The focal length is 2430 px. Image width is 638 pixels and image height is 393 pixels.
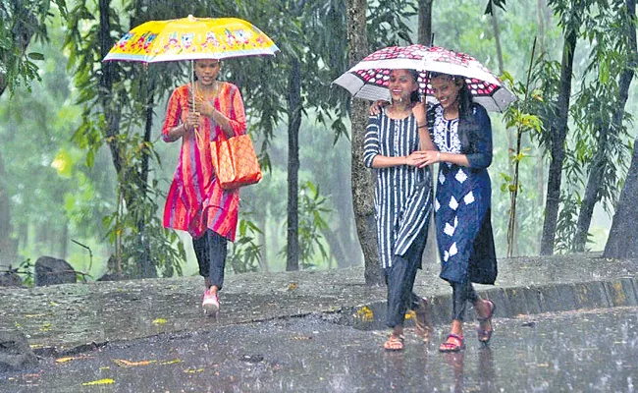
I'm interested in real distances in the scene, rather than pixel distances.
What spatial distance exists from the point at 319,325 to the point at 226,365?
3.34 m

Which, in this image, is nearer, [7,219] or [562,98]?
[562,98]

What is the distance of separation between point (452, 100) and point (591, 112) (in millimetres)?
18395

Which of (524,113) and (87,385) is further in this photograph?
(524,113)

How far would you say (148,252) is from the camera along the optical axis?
30812mm

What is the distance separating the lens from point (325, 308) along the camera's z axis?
17.7m

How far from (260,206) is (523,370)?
2277 inches

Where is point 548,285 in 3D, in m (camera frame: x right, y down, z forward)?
(1.91, 0.74, 20.20)

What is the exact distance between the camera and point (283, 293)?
797 inches

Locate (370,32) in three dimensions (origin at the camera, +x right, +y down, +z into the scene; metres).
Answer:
(0.66, -2.11, 31.31)

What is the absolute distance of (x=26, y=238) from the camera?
79.1 meters

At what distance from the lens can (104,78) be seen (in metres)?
30.4

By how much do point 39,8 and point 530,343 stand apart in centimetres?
857

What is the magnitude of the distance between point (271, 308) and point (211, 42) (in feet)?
8.16

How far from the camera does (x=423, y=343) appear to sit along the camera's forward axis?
596 inches

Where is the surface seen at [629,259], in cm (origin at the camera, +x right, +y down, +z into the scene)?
(322, 66, 2516)

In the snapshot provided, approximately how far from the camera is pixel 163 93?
103ft

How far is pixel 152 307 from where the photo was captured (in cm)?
1850

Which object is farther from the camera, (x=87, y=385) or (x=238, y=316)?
(x=238, y=316)

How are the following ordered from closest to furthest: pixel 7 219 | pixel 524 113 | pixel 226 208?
pixel 226 208
pixel 524 113
pixel 7 219

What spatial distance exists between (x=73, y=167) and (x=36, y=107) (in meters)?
4.10

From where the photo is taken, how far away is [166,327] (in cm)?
1587

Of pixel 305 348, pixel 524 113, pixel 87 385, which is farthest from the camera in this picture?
pixel 524 113
